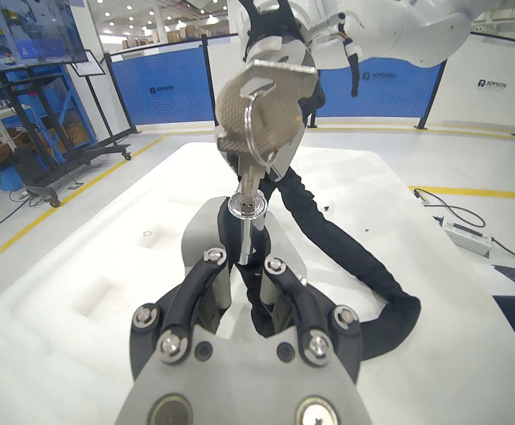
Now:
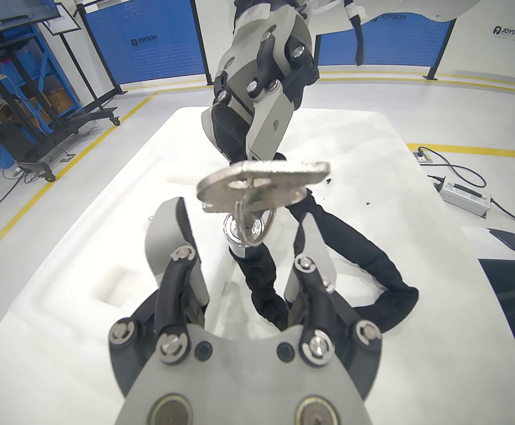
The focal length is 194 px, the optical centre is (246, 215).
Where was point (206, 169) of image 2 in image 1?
[211, 193]
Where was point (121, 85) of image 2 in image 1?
[137, 126]
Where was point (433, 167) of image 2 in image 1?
[430, 207]
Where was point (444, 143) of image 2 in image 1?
[439, 185]
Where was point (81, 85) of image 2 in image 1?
[99, 122]
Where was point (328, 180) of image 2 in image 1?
[326, 207]
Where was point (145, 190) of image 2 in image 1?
[144, 208]
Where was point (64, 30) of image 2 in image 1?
[90, 73]
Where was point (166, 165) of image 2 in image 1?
[169, 187]
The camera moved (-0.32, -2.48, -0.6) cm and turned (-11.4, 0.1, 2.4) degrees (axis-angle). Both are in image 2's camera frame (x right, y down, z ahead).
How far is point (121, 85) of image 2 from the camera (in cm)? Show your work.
In image 1: (137, 126)
Lens distortion: too large to triangulate
Depth ~ 285.3 cm
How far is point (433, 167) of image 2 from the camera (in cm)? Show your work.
In image 1: (430, 207)
Lens distortion: too large to triangulate
Depth ~ 120.7 cm
